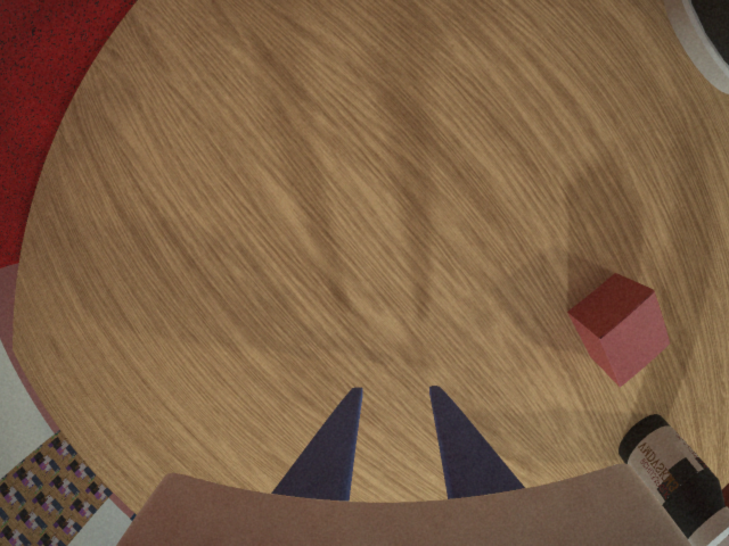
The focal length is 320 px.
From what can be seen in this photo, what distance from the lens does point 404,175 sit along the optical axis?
132 mm

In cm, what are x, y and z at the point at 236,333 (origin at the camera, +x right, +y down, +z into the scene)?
(-7.1, 3.3, 16.4)

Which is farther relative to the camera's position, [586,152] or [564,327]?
[564,327]

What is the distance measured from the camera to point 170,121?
0.143 m

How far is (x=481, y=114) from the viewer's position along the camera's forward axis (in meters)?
0.120

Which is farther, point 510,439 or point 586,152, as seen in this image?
point 510,439

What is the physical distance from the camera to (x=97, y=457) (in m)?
0.253

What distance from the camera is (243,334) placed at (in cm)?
16.3

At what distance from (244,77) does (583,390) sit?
0.247 metres

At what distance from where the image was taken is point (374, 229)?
0.456 feet

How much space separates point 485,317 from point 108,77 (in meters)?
0.285

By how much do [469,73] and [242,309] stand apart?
16.0cm

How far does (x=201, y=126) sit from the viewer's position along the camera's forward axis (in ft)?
0.461

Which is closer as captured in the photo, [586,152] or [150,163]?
[586,152]

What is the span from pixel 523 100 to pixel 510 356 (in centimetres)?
12.3

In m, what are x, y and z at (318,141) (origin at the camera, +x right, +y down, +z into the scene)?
(-0.022, -0.059, 0.134)

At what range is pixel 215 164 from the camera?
144mm
